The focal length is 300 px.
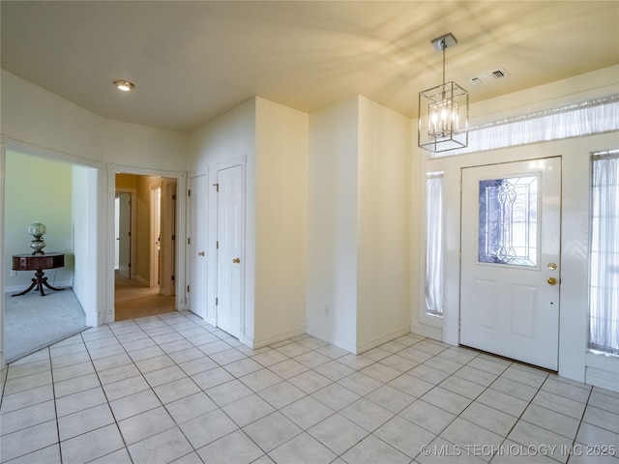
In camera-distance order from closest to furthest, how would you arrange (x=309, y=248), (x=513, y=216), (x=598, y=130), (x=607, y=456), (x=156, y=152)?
1. (x=607, y=456)
2. (x=598, y=130)
3. (x=513, y=216)
4. (x=309, y=248)
5. (x=156, y=152)

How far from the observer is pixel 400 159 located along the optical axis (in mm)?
3910

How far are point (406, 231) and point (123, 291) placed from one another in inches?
224

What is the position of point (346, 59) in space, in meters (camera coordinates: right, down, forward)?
(0.32, -1.49, 2.63)

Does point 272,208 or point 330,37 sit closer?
point 330,37

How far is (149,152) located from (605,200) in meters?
5.46

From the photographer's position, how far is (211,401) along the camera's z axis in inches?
95.8

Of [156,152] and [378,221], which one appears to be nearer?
[378,221]

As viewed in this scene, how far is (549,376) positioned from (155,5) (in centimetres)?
448

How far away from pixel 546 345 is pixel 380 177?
2.40m

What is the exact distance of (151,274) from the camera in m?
6.67

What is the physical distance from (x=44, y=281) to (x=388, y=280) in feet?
21.7

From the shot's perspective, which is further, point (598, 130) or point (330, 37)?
point (598, 130)

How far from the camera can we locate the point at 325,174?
12.1ft

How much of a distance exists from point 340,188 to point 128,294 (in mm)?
4971

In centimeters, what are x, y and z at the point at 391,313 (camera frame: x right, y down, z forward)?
(102, 102, 380)

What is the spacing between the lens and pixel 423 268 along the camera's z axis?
3941mm

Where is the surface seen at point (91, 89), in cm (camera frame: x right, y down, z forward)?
(-236, -154, 329)

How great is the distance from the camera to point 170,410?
2311 millimetres

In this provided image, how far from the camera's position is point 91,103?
370 cm

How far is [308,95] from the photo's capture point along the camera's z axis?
336 cm

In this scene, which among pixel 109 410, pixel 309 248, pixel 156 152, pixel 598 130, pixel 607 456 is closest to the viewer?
pixel 607 456

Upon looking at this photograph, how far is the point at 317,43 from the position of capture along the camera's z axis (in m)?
2.42
